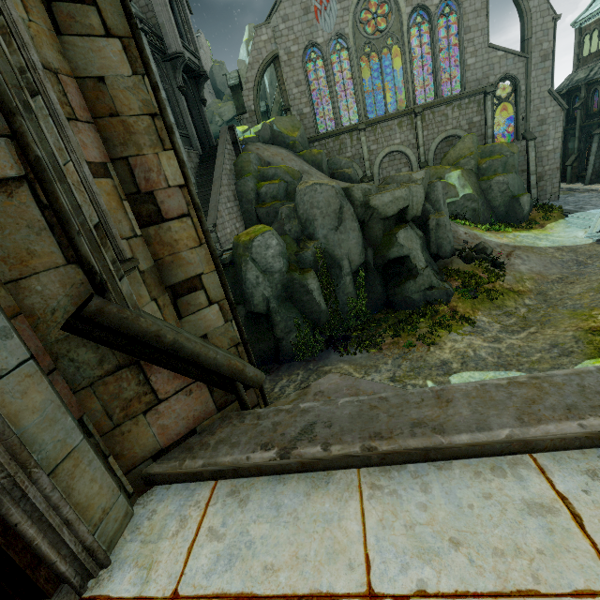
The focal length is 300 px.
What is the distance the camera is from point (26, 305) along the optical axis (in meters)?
2.12

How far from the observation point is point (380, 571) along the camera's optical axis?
1.85 metres

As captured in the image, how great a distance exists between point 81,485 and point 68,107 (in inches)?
152

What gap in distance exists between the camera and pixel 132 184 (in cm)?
404

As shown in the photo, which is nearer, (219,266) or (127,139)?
(127,139)

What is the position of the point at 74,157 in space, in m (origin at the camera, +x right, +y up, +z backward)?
(-2.46, 1.56, -3.28)

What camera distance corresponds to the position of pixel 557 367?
11.0m

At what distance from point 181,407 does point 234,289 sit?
11926mm

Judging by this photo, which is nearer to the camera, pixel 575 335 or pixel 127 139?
pixel 127 139

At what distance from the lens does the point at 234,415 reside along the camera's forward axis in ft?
10.4

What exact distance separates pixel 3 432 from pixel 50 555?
35.9 inches

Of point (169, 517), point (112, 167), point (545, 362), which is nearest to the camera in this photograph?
point (169, 517)

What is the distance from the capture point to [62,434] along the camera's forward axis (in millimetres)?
2164

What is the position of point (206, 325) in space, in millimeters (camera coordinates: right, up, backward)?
(-1541, -426, -4957)

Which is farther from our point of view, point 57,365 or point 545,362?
point 545,362

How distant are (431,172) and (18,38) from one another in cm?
2796

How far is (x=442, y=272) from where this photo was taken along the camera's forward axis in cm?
1853

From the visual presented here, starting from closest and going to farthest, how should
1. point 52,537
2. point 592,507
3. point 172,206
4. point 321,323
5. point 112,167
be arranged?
point 592,507
point 52,537
point 112,167
point 172,206
point 321,323

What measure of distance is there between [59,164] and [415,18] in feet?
108

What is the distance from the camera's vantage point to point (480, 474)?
2234 millimetres

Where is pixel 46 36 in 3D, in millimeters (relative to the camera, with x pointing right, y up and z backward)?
(-2759, 2871, -3264)

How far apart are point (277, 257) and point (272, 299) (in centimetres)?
209

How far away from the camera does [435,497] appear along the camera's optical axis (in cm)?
217
